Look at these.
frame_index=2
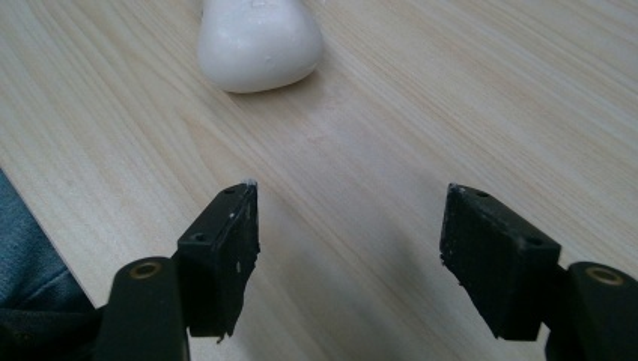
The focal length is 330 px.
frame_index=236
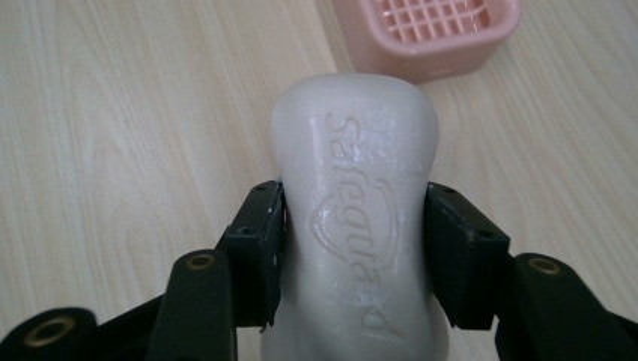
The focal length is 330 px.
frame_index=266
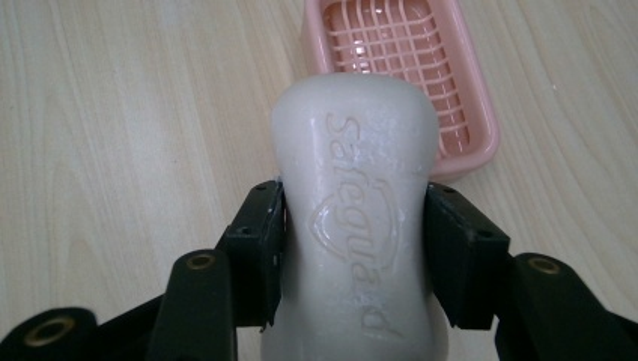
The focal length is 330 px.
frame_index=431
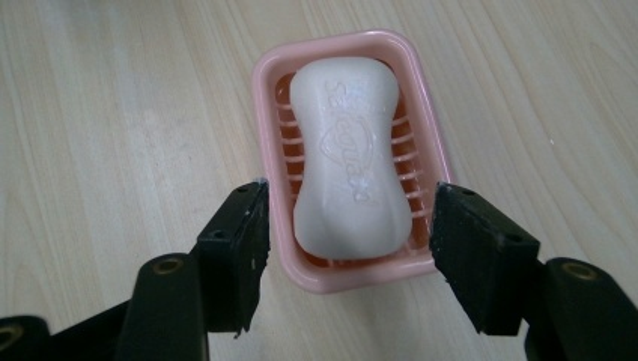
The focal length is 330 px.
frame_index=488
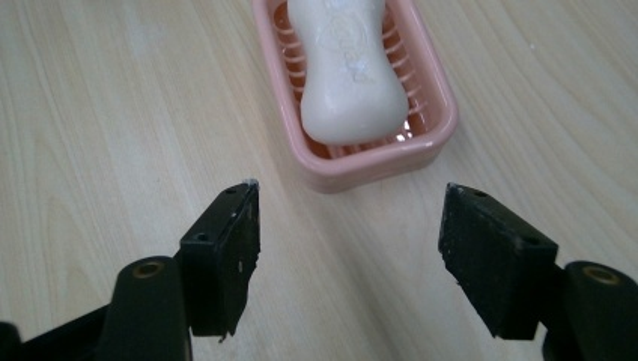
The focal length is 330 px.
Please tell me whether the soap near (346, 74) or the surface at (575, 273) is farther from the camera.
soap near (346, 74)
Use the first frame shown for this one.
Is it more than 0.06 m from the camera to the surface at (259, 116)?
yes
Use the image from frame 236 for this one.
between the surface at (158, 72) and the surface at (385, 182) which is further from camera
surface at (158, 72)
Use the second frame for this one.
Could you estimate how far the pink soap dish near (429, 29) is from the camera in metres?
0.179
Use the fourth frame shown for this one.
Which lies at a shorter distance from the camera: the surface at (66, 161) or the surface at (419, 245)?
surface at (419, 245)
